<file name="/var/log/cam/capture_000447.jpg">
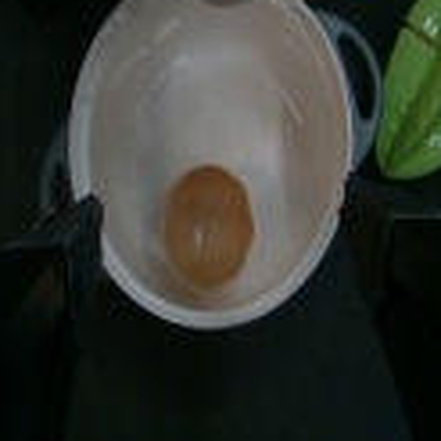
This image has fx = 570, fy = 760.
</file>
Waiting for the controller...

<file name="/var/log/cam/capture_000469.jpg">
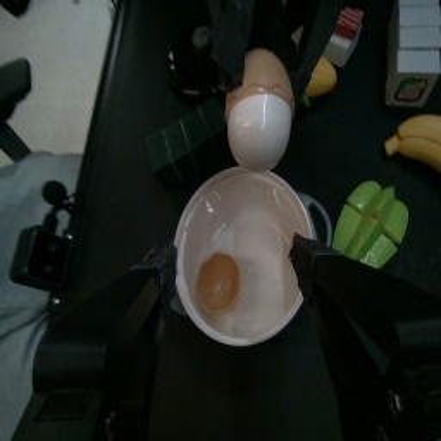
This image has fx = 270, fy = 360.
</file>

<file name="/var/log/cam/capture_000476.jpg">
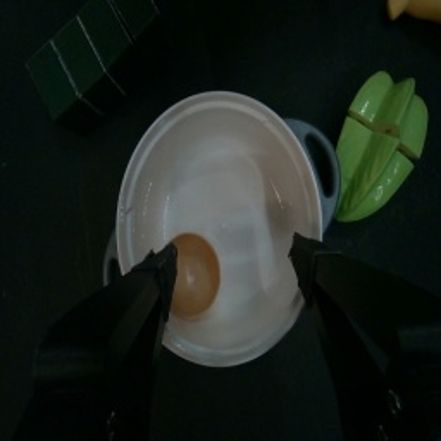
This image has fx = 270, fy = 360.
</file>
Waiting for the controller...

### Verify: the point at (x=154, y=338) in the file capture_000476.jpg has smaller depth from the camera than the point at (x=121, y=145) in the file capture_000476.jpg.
Yes.

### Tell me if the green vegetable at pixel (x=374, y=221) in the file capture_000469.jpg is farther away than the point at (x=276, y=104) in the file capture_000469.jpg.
Yes.

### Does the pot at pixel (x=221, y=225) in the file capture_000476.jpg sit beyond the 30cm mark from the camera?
No.

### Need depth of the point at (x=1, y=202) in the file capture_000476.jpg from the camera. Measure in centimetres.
21.3cm.

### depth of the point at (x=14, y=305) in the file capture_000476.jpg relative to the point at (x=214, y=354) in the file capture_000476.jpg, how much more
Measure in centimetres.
6.2cm.

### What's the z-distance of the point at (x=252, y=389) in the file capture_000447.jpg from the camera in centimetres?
26.5cm.

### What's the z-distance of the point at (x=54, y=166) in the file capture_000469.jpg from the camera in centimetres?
37.4cm.

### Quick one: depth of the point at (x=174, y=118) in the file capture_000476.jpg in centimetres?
15.7cm.

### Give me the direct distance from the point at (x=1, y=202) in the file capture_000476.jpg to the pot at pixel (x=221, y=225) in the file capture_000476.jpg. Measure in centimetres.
17.6cm.

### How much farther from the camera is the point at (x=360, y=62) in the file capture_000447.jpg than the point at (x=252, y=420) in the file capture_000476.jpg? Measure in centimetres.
5.0cm.

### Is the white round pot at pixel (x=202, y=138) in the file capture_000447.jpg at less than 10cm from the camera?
No.

